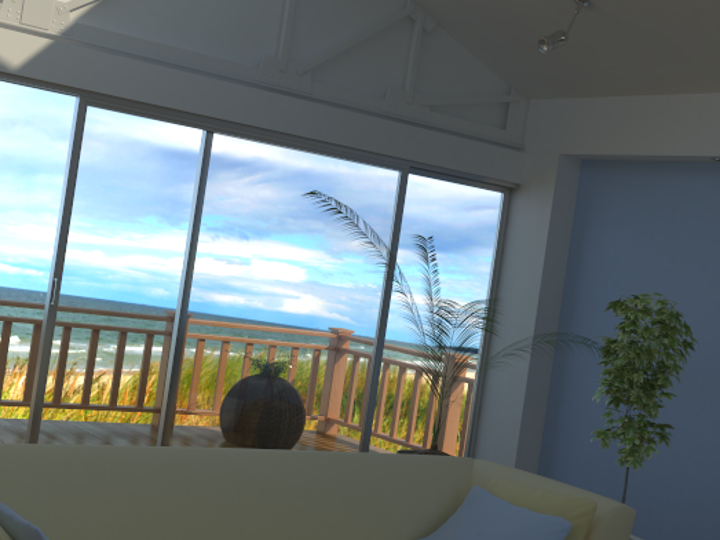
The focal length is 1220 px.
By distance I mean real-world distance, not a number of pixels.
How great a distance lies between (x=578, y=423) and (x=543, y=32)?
2.37 metres

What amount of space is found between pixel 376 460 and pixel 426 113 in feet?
10.9

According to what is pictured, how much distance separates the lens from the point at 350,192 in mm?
7130

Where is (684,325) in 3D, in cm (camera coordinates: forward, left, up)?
(567, -153, -26)

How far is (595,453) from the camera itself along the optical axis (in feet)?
23.8

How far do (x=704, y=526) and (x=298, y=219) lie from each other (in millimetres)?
2818

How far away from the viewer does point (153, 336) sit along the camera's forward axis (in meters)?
6.52

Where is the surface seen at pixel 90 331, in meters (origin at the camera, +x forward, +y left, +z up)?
(6.32, 1.36, -0.31)

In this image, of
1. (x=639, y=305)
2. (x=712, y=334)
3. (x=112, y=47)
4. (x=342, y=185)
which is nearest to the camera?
(x=639, y=305)

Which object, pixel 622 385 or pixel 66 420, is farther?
pixel 66 420

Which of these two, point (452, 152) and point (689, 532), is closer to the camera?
point (689, 532)

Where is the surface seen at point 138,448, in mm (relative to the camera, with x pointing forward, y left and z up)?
(3995, 708, -573)

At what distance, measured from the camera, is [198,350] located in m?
6.67

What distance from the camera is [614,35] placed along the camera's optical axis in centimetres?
649

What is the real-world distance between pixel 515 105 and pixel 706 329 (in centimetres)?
199

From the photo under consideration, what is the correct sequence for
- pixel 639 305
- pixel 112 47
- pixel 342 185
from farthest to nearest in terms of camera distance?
pixel 342 185, pixel 112 47, pixel 639 305

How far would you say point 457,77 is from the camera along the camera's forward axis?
24.7 feet

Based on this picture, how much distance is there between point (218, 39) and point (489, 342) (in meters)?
2.65

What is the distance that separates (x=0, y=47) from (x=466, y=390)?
3.56 metres

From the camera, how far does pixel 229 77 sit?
21.7 ft

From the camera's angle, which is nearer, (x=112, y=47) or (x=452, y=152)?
(x=112, y=47)

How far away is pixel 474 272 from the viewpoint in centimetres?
777

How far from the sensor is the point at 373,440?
7.44 meters
